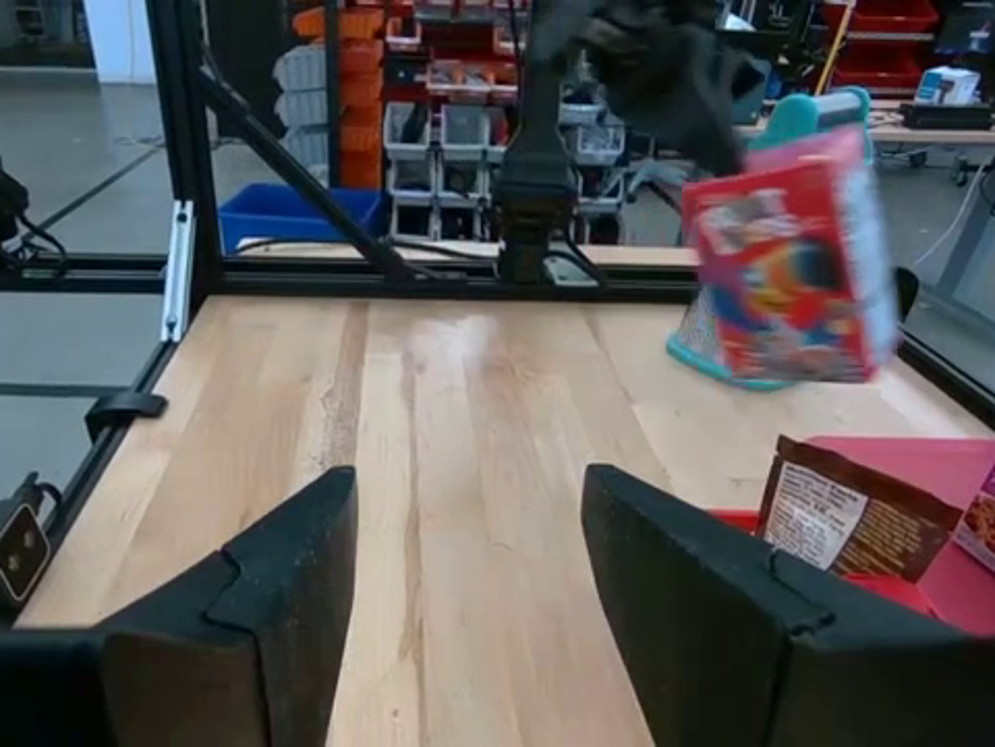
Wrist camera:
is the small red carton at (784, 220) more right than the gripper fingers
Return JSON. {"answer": true}
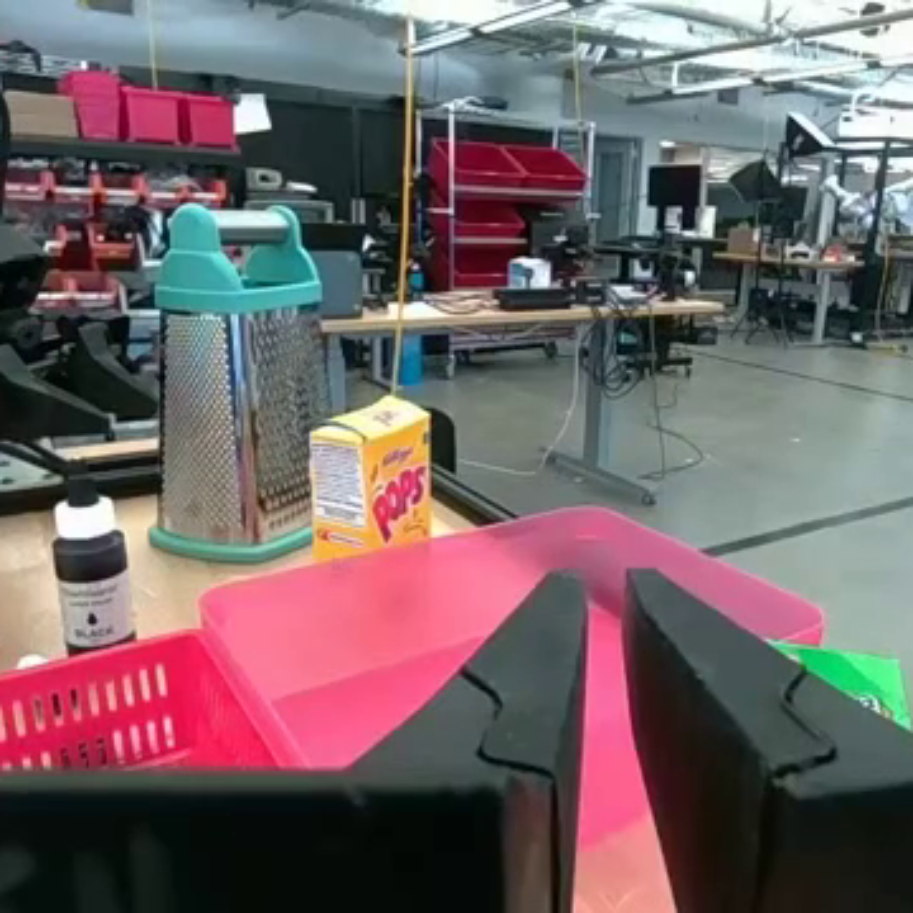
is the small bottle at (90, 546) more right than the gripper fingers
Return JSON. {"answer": false}
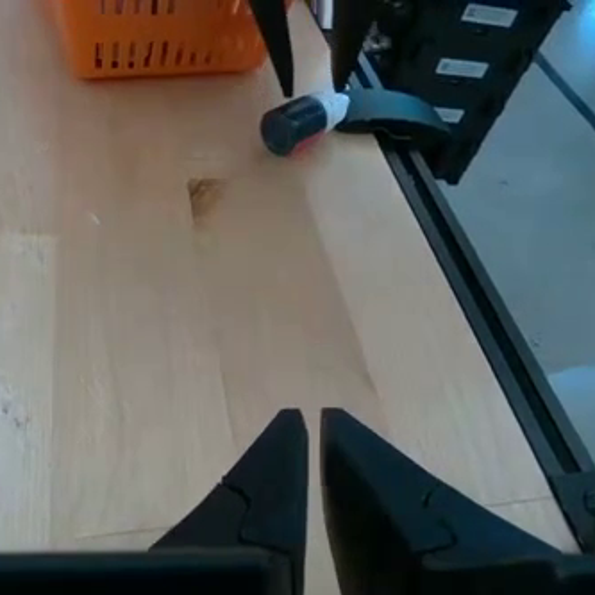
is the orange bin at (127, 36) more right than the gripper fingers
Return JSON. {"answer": false}
